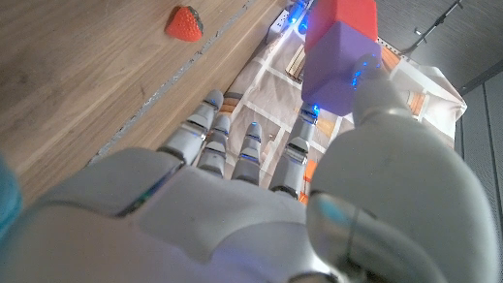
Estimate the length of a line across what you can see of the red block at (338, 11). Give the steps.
Physical span ≈ 4.7 cm
Endpoints: (309, 16), (375, 6)
Span in the image = √((375 − 309)² + (16 − 6)²) = 67 px
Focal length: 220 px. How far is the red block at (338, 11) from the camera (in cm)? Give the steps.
Distance from the camera = focal length × physical span / span in the image = 220 × 4.7 / 67 = 15.4 cm
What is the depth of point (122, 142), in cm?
33.3
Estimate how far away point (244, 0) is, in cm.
48.9
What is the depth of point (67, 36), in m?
0.189
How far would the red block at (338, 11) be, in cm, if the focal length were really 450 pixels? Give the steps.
Distance from the camera = focal length × physical span / span in the image = 450 × 4.7 / 67 = 31.6 cm
